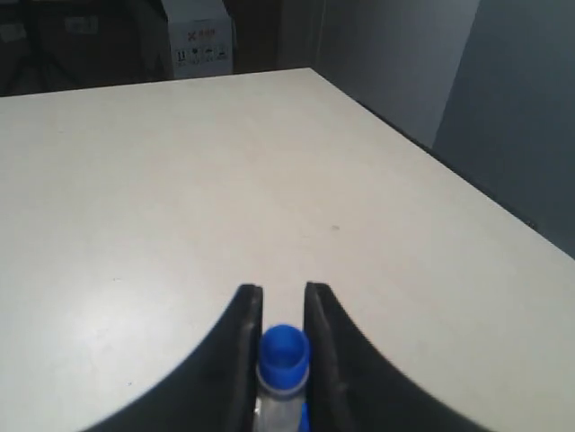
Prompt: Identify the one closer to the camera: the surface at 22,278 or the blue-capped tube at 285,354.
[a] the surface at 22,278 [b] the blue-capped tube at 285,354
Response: [b] the blue-capped tube at 285,354

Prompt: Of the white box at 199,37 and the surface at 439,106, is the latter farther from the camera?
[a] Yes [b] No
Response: [b] No

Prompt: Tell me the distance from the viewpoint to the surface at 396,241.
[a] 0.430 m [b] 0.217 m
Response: [a] 0.430 m

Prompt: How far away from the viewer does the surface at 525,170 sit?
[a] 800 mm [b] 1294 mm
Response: [a] 800 mm

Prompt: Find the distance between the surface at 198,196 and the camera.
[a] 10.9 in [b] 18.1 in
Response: [b] 18.1 in

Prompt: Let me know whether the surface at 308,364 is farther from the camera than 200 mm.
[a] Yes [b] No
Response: [b] No

